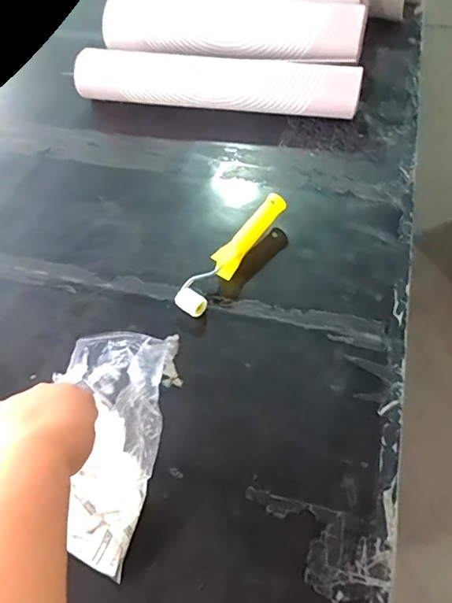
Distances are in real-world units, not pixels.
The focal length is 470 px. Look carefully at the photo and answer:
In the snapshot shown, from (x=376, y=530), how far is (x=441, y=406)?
1.171m

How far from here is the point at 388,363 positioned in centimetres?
52.6

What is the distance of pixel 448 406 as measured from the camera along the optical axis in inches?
57.85

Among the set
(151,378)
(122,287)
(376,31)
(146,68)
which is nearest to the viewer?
(151,378)

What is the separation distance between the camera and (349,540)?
42.9 cm

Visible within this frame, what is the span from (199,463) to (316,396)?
0.145 meters

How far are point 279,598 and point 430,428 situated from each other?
3.806 feet

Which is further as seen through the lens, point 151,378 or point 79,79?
point 79,79

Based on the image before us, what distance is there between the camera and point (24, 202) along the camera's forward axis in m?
0.736

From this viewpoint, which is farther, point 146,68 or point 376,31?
point 376,31

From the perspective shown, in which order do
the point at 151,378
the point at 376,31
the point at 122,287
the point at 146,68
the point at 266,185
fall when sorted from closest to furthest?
the point at 151,378 → the point at 122,287 → the point at 266,185 → the point at 146,68 → the point at 376,31

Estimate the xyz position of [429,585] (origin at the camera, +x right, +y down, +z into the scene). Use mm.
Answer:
(515, 718, 1190)

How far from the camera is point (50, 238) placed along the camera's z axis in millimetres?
693

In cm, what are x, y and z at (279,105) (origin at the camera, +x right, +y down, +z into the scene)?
(9.0, -33.2, 79.8)

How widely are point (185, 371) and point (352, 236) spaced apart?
11.88 inches

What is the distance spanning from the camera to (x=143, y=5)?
3.184ft

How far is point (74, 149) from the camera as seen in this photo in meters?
0.804

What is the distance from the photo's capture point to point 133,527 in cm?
43.3

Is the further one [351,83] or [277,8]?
[277,8]

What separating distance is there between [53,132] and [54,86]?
0.244 meters

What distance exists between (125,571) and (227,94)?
28.37 inches

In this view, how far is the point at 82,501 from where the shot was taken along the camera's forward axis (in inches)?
16.90

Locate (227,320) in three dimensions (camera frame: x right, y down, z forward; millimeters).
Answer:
(1, 24, 573)
